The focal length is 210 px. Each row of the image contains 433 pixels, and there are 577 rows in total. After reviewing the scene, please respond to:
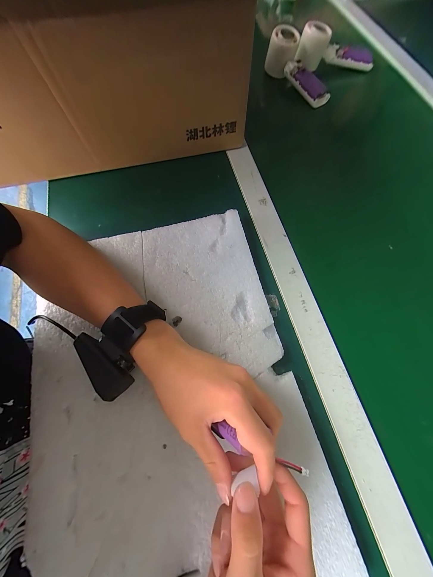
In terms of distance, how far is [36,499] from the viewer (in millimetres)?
193

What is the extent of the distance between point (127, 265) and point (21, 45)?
0.745 ft

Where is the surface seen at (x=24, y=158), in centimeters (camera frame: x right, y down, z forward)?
(-27.3, -18.5, 29.7)

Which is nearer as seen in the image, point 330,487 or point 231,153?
point 330,487

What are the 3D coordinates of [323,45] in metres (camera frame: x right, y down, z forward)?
(0.219, -0.495, 0.427)

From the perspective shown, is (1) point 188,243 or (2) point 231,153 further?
(2) point 231,153

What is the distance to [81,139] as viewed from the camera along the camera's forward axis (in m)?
0.288

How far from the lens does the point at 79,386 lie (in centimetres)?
22.6

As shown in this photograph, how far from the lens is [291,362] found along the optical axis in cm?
24.6

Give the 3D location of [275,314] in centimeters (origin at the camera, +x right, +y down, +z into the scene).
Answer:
(7.5, 3.3, 26.8)

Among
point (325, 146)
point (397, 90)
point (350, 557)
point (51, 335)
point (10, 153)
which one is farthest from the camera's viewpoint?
point (325, 146)

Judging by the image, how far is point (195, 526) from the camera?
18.9 centimetres

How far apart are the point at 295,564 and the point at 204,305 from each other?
215mm

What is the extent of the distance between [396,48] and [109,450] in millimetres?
1175

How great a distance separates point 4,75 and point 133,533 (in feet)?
1.510

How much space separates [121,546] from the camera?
0.183 metres

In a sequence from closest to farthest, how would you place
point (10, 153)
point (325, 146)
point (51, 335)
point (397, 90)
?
1. point (51, 335)
2. point (10, 153)
3. point (397, 90)
4. point (325, 146)

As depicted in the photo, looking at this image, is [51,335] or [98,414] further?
[51,335]

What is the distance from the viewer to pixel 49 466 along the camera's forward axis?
20.2 centimetres

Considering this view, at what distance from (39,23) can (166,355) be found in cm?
32.2

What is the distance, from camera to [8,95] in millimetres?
229

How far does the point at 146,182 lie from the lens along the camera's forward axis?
0.346 m

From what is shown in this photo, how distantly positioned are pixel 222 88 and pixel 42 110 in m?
0.234
